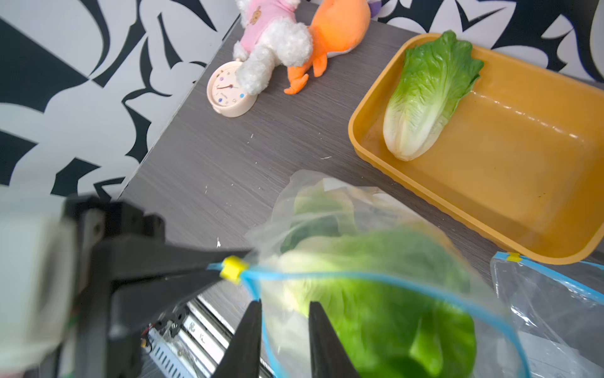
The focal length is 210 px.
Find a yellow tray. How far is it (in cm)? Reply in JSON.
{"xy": [510, 171], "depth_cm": 35.0}
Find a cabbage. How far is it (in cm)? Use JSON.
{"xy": [441, 70], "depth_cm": 31.5}
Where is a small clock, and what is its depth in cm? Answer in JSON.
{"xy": [229, 99], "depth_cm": 50.7}
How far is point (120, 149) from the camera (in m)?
0.575
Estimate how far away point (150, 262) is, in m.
0.116
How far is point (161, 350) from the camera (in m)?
0.431
